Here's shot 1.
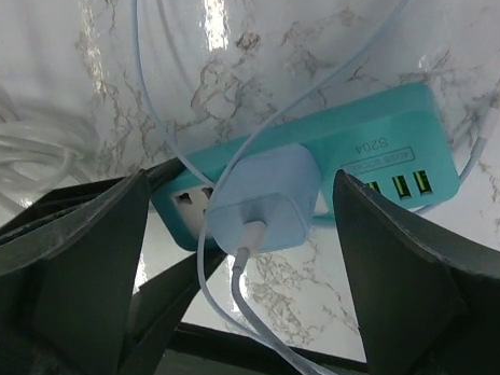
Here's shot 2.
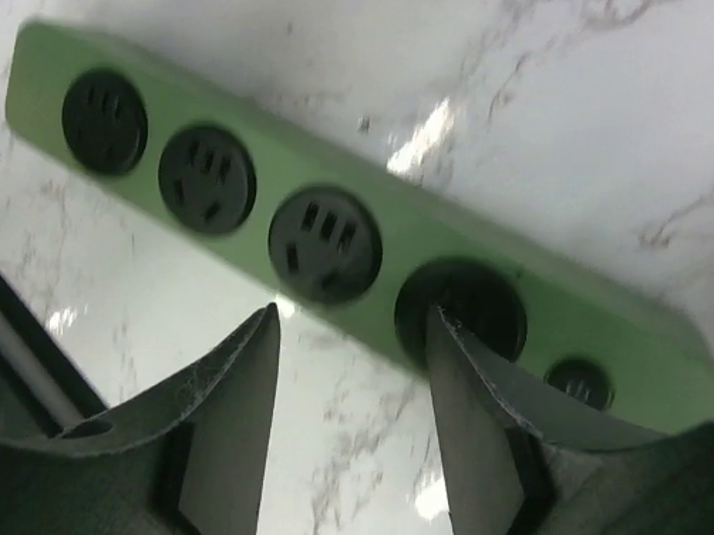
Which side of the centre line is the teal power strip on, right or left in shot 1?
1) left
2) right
2
